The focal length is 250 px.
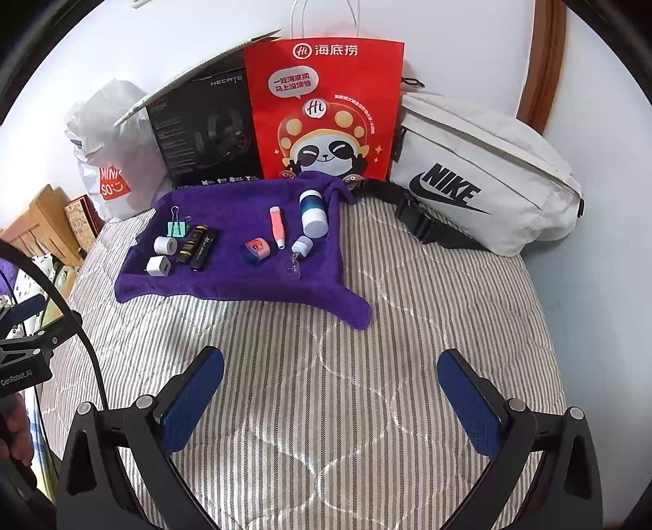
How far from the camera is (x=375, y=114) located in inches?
12.70

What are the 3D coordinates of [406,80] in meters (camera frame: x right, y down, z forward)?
(0.132, -0.343, 0.322)

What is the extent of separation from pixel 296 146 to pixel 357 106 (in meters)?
0.12

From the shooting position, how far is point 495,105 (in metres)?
0.34

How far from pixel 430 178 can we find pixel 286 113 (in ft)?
0.81

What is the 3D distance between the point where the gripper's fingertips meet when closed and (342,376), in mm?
144

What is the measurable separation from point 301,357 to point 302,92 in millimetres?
365

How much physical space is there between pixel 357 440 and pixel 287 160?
1.359ft

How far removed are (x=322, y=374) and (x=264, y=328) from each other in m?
0.09

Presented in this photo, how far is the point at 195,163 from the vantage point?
0.40 meters

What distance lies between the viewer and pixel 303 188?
0.39m

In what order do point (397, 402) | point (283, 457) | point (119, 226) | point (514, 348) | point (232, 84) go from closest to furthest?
point (283, 457), point (397, 402), point (514, 348), point (232, 84), point (119, 226)

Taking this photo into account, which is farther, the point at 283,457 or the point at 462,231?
the point at 462,231

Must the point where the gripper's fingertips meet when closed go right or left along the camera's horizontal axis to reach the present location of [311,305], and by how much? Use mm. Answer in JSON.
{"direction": "left", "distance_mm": 25}

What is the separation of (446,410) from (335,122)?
417 millimetres

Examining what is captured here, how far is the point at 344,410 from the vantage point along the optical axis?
0.761 ft

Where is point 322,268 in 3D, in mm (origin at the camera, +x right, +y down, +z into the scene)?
(-11, -11, 300)

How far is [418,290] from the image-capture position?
0.32m

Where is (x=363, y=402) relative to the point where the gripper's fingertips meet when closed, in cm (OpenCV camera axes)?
(3.3, 9.4, 10.8)

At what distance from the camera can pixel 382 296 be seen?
313mm

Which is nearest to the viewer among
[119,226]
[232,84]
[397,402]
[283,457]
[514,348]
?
[283,457]

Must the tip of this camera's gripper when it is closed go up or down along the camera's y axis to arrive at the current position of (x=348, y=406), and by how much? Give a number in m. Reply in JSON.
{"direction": "down", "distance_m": 0.097}

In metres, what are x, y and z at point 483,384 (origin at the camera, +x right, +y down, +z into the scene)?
(0.057, 0.040, 0.075)

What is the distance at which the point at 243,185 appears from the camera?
39.7 centimetres

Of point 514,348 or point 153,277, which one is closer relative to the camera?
point 514,348

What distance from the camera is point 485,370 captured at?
0.815 ft
